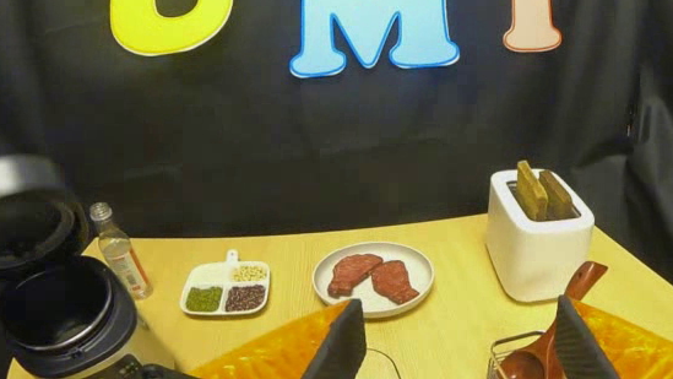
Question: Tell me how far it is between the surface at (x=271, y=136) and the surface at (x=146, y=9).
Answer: 428 millimeters

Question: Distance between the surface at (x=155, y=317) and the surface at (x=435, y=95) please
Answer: 772 millimeters

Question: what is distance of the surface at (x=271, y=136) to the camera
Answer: 817 millimeters

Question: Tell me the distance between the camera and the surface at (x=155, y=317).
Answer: 605 millimeters

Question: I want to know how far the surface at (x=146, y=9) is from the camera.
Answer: 678 millimeters

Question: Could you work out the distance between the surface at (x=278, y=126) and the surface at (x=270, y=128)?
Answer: 19 millimeters

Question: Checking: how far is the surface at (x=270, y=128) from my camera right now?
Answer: 810 millimeters

